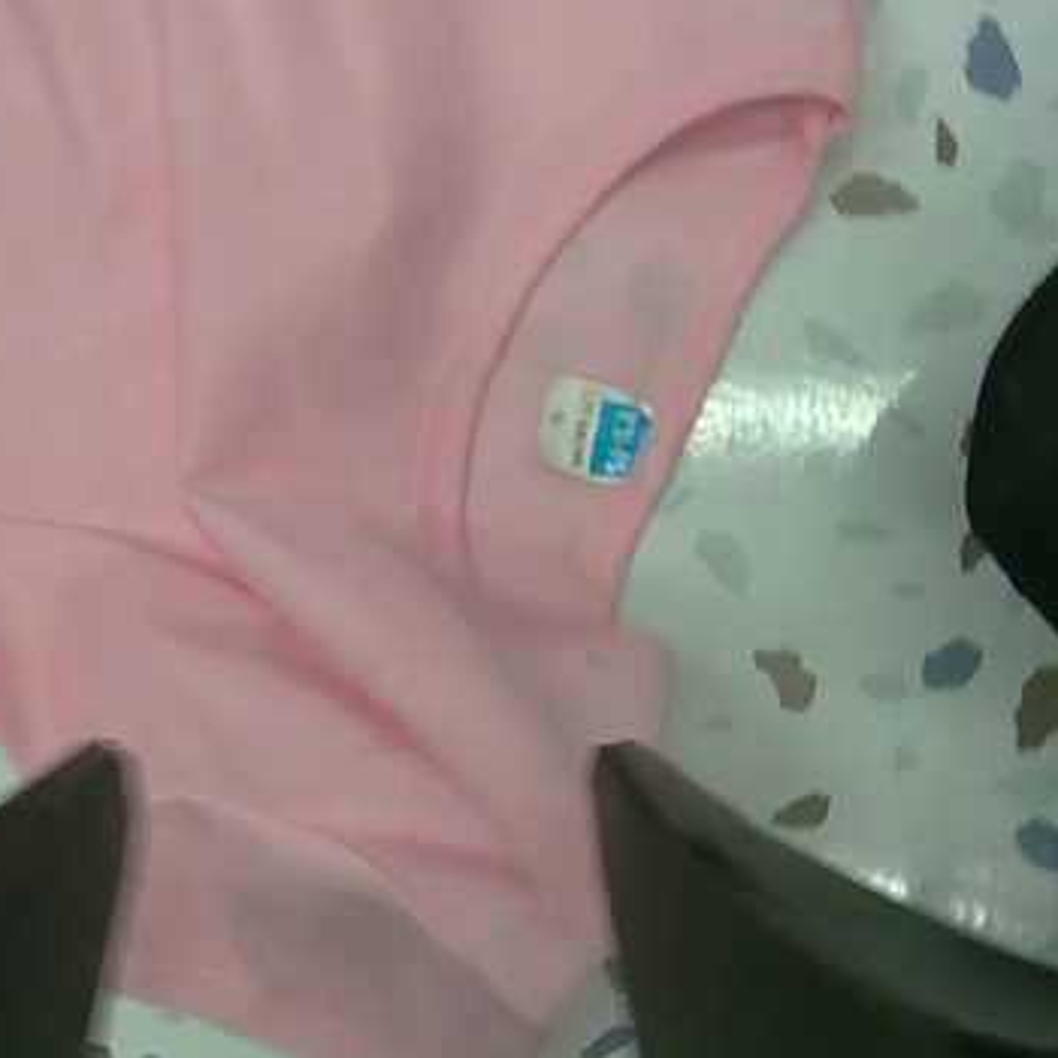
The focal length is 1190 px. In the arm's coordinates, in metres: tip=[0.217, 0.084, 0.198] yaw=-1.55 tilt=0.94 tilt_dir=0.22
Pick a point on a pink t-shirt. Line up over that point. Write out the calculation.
Pink t-shirt: pixel (19, 306)
Going straight down, the gripper lands at: (537, 712)
Offset right in the picture ≈ -0.158 m
Offset up in the picture ≈ 0.123 m
Picture right, in the arm's axes = (cos(yaw), sin(yaw)) = (cos(-1.55), sin(-1.55)) = (0.021, -1.000)
Picture up, in the arm's axes = (-sin(yaw), cos(yaw)) = (1.000, 0.021)
Move = offset right * picture right + offset up * picture up = -0.158 * (0.021, -1.000) + 0.123 * (1.000, 0.021) = (0.120, 0.161) m
New position = tip + move = (0.217, 0.084) + (0.120, 0.161) = (0.337, 0.245) m
Length of the move = sqrt(0.120^2 + 0.161^2) = 0.201 m
Lined up before moving (within 0.02 m)? 0.201 >= 0.02, so no
